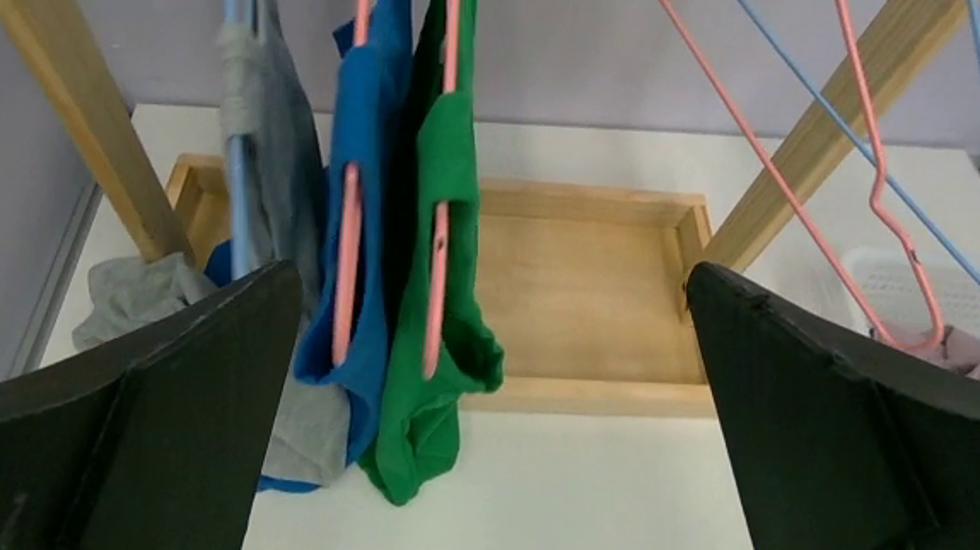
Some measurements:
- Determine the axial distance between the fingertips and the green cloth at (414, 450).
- 10.2 cm
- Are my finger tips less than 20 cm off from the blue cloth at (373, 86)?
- Yes
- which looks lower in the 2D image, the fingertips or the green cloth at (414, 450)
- The green cloth at (414, 450)
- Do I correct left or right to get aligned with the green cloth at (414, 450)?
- Left
